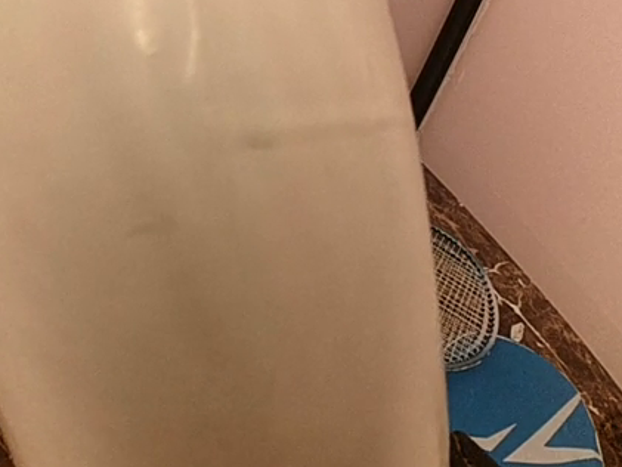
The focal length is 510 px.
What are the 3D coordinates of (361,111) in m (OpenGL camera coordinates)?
(0.006, 0.014, -0.056)

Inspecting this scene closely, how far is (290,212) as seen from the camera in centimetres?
5.2

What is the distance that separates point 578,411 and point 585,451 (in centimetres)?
4.9

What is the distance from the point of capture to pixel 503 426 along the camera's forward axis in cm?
41.9

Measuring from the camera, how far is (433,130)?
0.84 meters

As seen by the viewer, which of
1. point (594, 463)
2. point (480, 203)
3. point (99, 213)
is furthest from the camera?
point (480, 203)

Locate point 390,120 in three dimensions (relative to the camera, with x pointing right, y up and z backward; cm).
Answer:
(1.0, 1.3, -5.9)

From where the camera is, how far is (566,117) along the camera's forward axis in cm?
64.3

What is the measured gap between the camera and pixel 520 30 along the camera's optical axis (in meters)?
0.69

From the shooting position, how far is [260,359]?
52mm

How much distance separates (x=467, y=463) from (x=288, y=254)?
0.06m

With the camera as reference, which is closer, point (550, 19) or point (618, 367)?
point (618, 367)

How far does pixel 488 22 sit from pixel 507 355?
527 mm

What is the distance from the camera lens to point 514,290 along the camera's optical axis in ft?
2.06

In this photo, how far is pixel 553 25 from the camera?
0.64m

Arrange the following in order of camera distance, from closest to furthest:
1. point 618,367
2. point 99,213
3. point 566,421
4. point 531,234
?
point 99,213 → point 566,421 → point 618,367 → point 531,234

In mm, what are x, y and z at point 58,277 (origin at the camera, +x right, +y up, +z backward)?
(-25, -5, -46)

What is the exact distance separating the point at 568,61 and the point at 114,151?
742 mm

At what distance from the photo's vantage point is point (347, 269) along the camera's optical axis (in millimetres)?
56

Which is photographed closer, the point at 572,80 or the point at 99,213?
the point at 99,213

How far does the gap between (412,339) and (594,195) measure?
0.67 meters

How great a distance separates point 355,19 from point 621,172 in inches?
26.26

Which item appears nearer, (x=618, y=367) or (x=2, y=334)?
(x=2, y=334)
